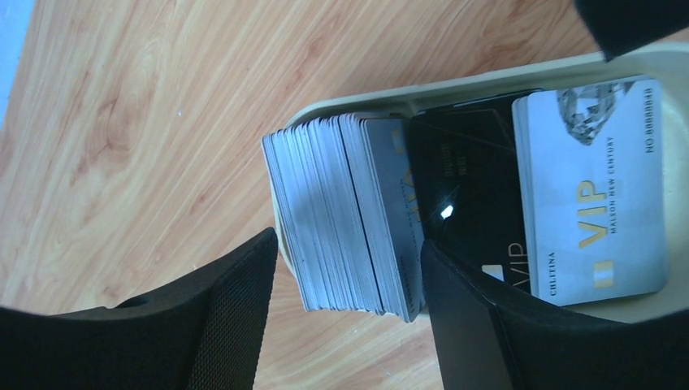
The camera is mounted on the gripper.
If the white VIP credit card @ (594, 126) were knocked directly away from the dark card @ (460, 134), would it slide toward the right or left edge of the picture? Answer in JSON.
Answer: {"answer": "right"}
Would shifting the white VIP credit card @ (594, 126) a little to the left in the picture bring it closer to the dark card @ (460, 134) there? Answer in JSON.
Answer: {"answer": "yes"}
